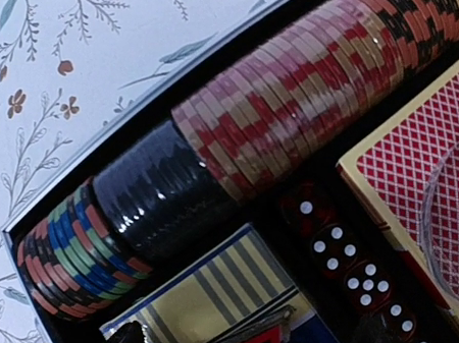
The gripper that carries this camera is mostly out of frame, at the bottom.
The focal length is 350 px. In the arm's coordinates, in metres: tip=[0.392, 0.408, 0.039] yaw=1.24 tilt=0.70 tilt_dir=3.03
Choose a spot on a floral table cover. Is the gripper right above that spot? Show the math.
Floral table cover: pixel (81, 11)
Going straight down, the gripper lands at: (252, 340)
Offset right in the image ≈ -0.102 m
Offset up in the image ≈ 0.159 m
Image right, in the arm's axes = (cos(yaw), sin(yaw)) = (cos(1.24), sin(1.24)) = (0.325, 0.946)
Image up, in the arm's axes = (-sin(yaw), cos(yaw)) = (-0.946, 0.325)
Move = offset right × image right + offset up × image up = -0.102 × (0.325, 0.946) + 0.159 × (-0.946, 0.325) = (-0.184, -0.045) m
Target = tip + move = (0.392, 0.408) + (-0.184, -0.045) = (0.208, 0.363) m
Length of the move = √((-0.184)² + (-0.045)²) = 0.189 m
Lined up (within 0.02 m)? 0.189 ≥ 0.02, so no
